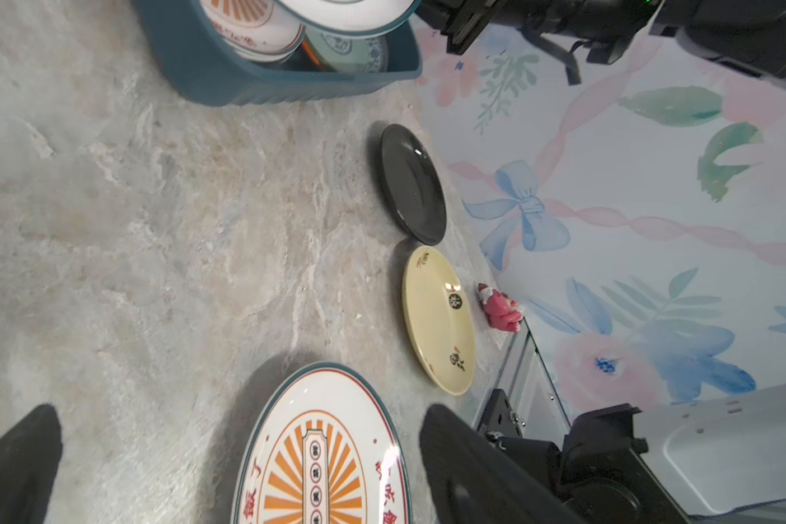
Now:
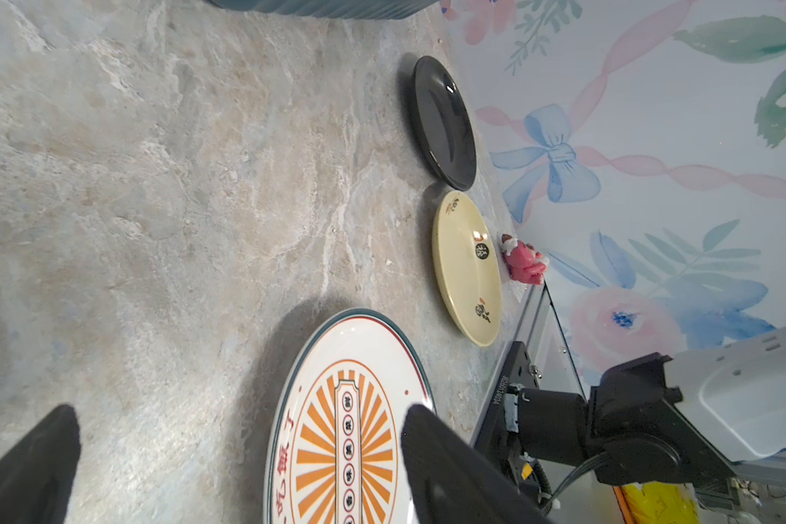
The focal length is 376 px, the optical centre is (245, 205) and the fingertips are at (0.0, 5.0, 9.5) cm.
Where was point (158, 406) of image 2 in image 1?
[137, 454]
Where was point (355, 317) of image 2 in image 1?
[321, 370]
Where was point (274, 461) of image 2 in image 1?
[240, 505]
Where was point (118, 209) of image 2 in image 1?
[107, 282]
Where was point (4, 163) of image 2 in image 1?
[16, 251]
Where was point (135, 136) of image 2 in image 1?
[123, 220]
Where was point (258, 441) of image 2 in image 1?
[228, 487]
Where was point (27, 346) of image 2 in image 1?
[28, 403]
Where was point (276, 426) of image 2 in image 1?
[242, 473]
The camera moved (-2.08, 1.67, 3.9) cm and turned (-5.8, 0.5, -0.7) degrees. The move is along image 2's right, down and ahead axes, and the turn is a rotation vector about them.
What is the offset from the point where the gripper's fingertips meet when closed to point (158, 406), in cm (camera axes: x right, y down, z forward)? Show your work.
Same point in image 1: (137, 454)
Lens distortion: small
Corrected for the turn = (137, 454) rotated by (5.8, -0.5, 0.7) degrees = (137, 402)
Shift in x = 137 − 158 = -21 px
Pixels from centre = 137 − 245 = -108 px
Depth = (focal length × move right − pixels from centre × move ahead) ÷ shift = (376 × (-2.08) − (-108) × 3.9) ÷ (-21) = (-782.08 − (-421.2)) ÷ (-21) = -360.88 ÷ (-21) = 17.2 cm
Right of the camera ≈ -4.0 cm
Down from the camera ≈ 8.6 cm
Offset = (right, down, depth) − fingertips = (-4.0, 8.6, 17.2) − (0.0, 5.0, 9.5) = (-4.0, 3.6, 7.7) cm
Between the fingers? no
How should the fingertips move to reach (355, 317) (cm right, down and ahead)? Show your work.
Same point in image 1: (321, 370)
Lens distortion: small
Corrected for the turn = (321, 370) rotated by (5.8, -0.5, 0.7) degrees = (313, 327)
Shift in x = 313 − 355 = -42 px
Pixels from centre = 313 − 245 = 68 px
Depth = (focal length × move right − pixels from centre × move ahead) ÷ shift = (376 × (-2.08) − 68 × 3.9) ÷ (-42) = (-782.08 − 265.2) ÷ (-42) = -1047.28 ÷ (-42) = 24.9 cm
Right of the camera ≈ 7.3 cm
Down from the camera ≈ 6.9 cm
Offset = (right, down, depth) − fingertips = (7.3, 6.9, 24.9) − (0.0, 5.0, 9.5) = (7.3, 1.9, 15.4) cm
Between the fingers? no
